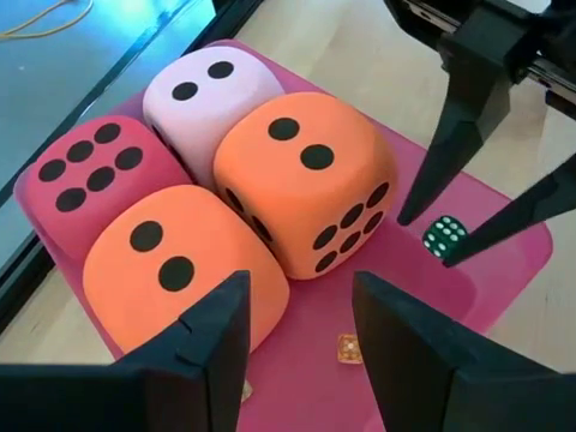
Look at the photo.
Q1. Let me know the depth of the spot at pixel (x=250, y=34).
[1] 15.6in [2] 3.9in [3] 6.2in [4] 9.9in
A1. [1] 15.6in

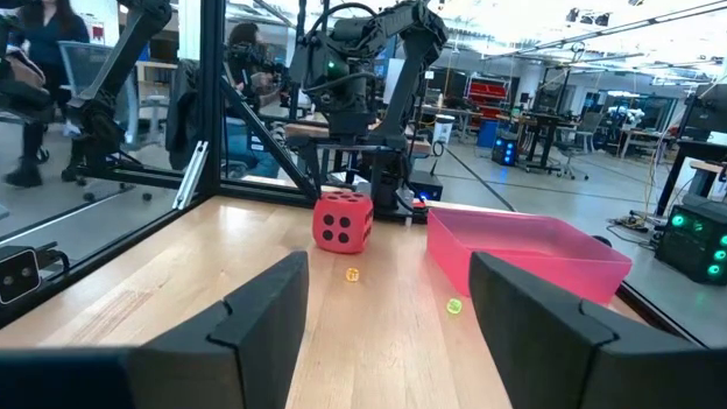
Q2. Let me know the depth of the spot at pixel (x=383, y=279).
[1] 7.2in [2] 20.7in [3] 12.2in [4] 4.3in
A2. [2] 20.7in

